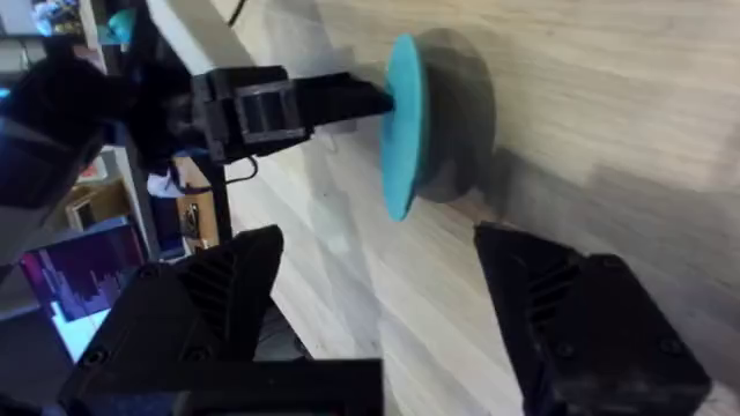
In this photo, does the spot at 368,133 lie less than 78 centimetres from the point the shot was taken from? Yes.
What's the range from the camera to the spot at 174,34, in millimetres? About 312 millimetres.
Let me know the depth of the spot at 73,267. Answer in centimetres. About 161.7 centimetres.
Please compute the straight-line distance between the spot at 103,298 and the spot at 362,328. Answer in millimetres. About 1709 millimetres.
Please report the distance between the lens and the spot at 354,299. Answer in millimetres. About 447 millimetres.
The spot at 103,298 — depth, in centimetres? About 173.0 centimetres.
